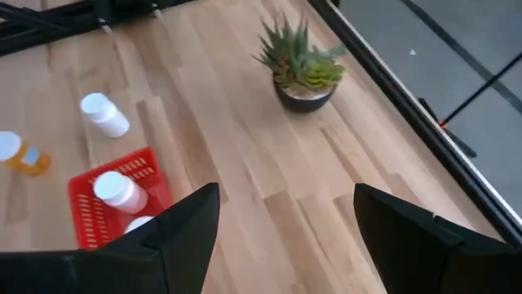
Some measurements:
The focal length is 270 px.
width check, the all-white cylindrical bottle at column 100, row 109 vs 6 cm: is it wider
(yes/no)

No

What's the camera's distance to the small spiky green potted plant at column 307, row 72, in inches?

15.5

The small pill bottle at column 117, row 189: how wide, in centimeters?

3.9

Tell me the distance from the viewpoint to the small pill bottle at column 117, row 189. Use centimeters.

31.9

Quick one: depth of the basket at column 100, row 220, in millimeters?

355

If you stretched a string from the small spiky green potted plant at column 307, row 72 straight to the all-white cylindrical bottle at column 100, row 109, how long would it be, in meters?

0.302

